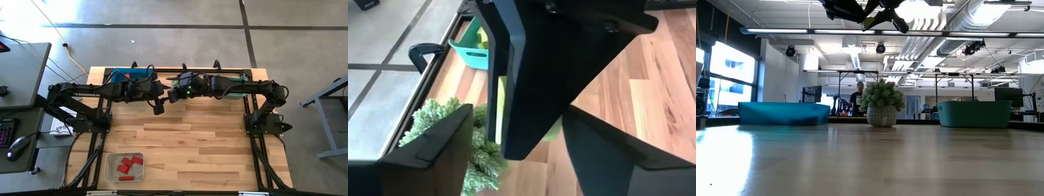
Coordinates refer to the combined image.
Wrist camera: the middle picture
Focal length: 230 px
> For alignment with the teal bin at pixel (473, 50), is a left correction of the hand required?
Yes
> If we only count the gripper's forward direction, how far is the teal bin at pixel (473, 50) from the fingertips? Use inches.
Roughly 14.3 inches ahead of the tips.
